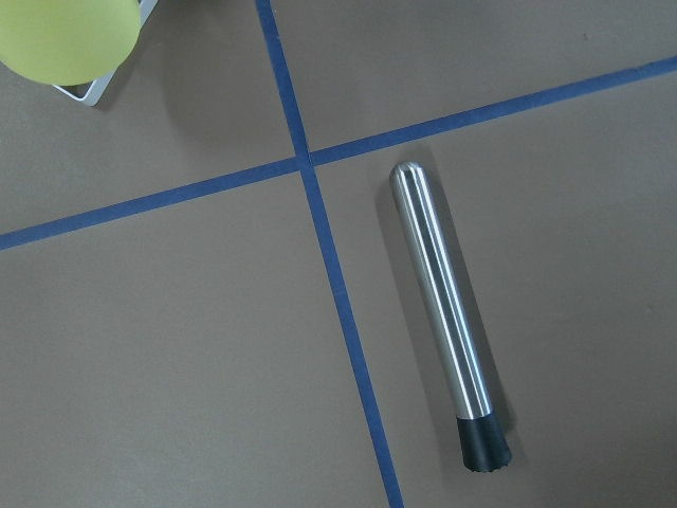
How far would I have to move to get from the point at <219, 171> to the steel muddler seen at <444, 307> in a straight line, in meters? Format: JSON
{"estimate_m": 0.176}
